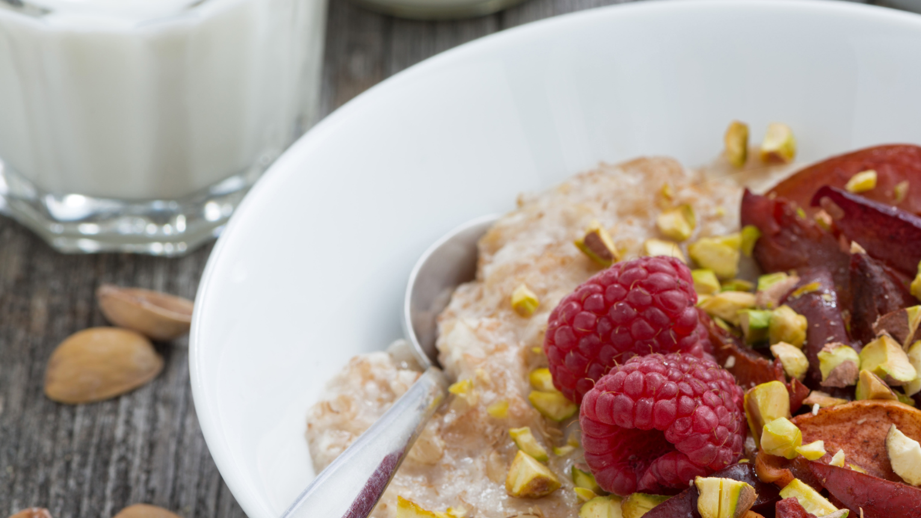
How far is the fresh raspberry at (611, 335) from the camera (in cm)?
57.8
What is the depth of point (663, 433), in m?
0.550
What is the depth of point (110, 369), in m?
0.633
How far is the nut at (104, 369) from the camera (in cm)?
63.7
